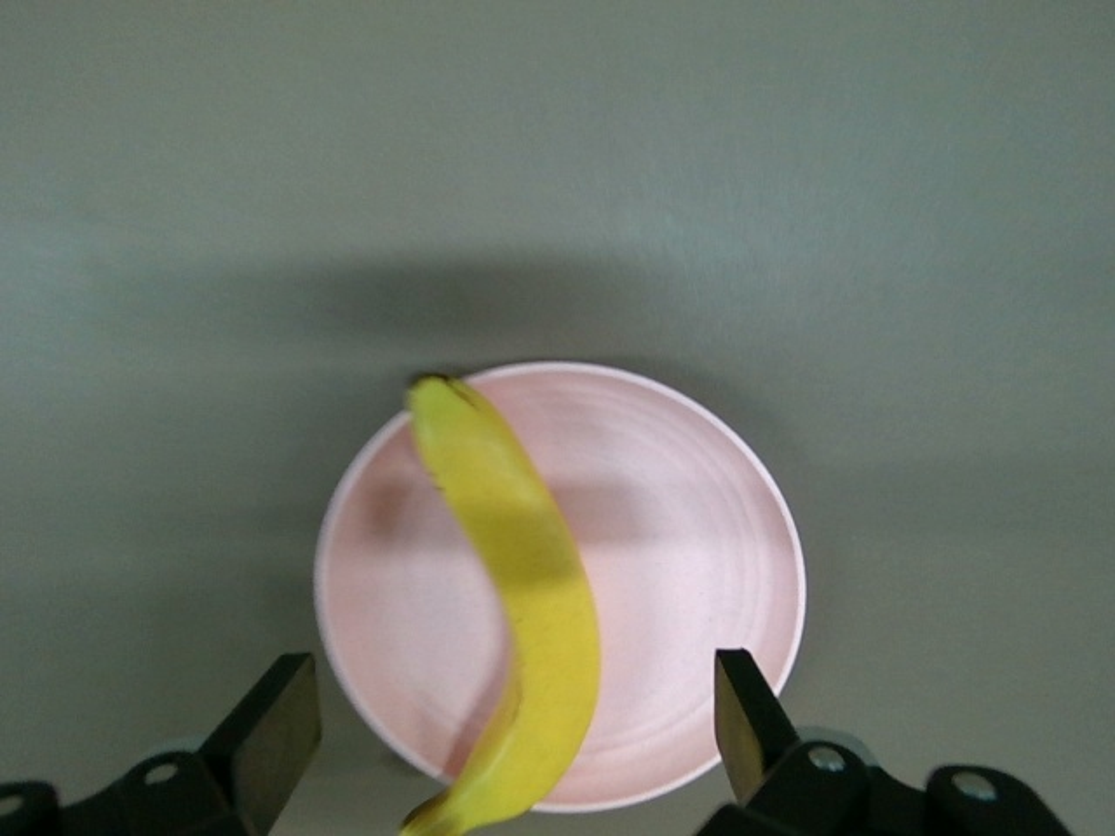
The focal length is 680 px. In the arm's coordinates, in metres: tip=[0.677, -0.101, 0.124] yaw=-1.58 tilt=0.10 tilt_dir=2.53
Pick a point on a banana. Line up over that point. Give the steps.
Banana: at (533, 594)
Where the gripper would land: (543, 534)
Offset right in the image ≈ -0.004 m
Offset up in the image ≈ -0.023 m
Image right, in the arm's axes = (cos(yaw), sin(yaw)) = (cos(-1.58), sin(-1.58)) = (-0.009, -1.000)
Image up, in the arm's axes = (-sin(yaw), cos(yaw)) = (1.000, -0.009)
Move = offset right * image right + offset up * image up = -0.004 * (-0.009, -1.000) + (-0.023) * (1.000, -0.009) = (-0.023, 0.004) m
Target = tip + move = (0.677, -0.101) + (-0.023, 0.004) = (0.654, -0.097) m
Length of the move = sqrt((-0.023)^2 + 0.004^2) = 0.023 m
Already lined up (within 0.02 m)? 0.023 >= 0.02, so no
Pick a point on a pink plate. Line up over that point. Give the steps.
Pink plate: at (680, 558)
Where the gripper would land: (543, 534)
Offset right in the image ≈ 0.055 m
Offset up in the image ≈ -0.022 m
Image right, in the arm's axes = (cos(yaw), sin(yaw)) = (cos(-1.58), sin(-1.58)) = (-0.009, -1.000)
Image up, in the arm's axes = (-sin(yaw), cos(yaw)) = (1.000, -0.009)
Move = offset right * image right + offset up * image up = 0.055 * (-0.009, -1.000) + (-0.022) * (1.000, -0.009) = (-0.022, -0.055) m
Target = tip + move = (0.677, -0.101) + (-0.022, -0.055) = (0.655, -0.156) m
Length of the move = sqrt((-0.022)^2 + (-0.055)^2) = 0.059 m
Already lined up (within 0.02 m)? 0.059 >= 0.02, so no
